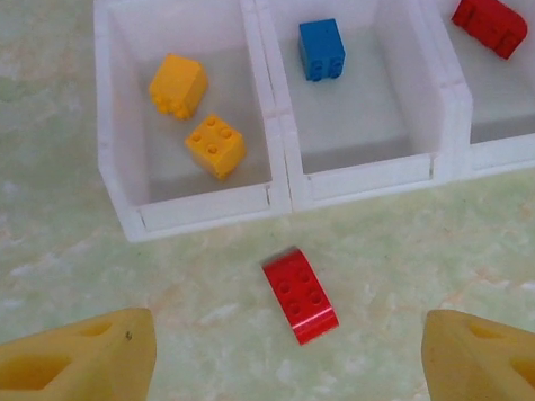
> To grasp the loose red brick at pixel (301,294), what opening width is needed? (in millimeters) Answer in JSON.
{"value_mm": 31}
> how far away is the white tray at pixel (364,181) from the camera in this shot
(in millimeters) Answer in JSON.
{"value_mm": 321}
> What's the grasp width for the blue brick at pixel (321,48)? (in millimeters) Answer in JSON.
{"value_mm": 36}
